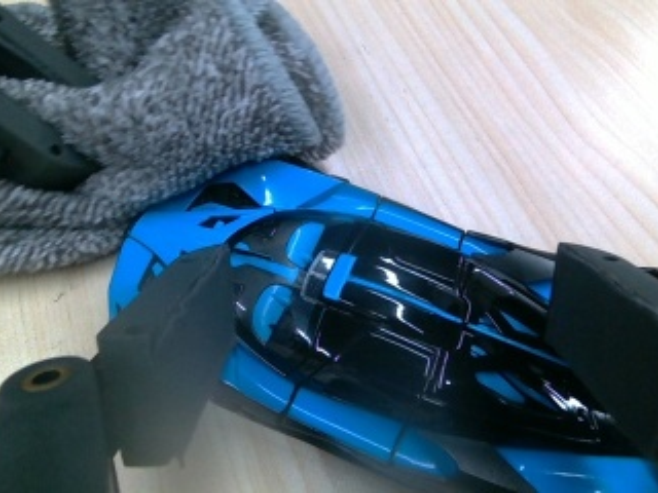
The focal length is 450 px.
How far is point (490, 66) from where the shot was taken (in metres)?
0.18

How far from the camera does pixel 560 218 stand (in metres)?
0.15

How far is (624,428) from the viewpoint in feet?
0.22

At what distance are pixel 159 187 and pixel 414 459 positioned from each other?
89 millimetres

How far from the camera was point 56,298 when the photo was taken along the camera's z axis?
135mm

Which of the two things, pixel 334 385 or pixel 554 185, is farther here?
pixel 554 185

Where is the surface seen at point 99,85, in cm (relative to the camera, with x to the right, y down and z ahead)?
(-6.1, -4.3, 12.1)

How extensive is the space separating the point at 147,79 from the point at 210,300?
70 mm

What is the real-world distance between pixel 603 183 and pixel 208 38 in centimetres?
14.1

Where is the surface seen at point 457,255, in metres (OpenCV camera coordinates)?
(0.029, 0.002, 0.098)

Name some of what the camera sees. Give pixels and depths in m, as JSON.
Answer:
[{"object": "cloth", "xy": [171, 114], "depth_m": 0.117}]

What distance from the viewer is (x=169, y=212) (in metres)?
0.12

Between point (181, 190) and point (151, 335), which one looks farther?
point (181, 190)

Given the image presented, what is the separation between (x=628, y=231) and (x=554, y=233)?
0.03 metres

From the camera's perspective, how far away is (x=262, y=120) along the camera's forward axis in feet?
0.40

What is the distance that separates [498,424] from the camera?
83mm

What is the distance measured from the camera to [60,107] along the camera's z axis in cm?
11.5

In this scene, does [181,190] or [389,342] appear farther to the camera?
[181,190]
